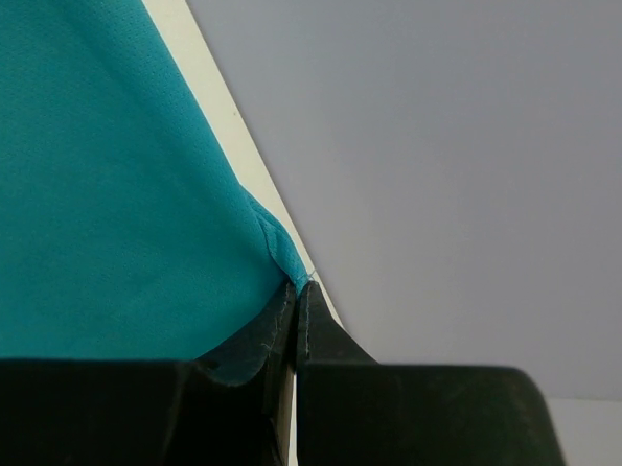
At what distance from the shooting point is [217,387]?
0.041 metres

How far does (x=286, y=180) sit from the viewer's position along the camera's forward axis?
14.12 inches

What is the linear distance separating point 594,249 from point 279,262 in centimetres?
25.8

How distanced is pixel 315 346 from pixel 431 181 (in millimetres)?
248

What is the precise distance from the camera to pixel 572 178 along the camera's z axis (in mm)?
269

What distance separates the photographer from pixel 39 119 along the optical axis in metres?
0.124

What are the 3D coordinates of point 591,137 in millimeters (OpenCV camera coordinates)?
(175, -60, 252)

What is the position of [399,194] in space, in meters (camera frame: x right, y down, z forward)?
(0.070, -0.030, 0.325)

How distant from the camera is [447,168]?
29.9 centimetres

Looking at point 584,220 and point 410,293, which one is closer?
point 584,220

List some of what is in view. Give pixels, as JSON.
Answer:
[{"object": "t-shirt", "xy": [97, 199]}]

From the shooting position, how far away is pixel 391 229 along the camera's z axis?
1.134ft

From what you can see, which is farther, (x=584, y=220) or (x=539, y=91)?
(x=584, y=220)

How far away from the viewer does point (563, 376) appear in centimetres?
36.0

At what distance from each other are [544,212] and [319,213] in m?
0.176

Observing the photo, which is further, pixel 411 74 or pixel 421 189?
pixel 421 189

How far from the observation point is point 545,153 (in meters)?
0.268

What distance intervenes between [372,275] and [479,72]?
194 mm
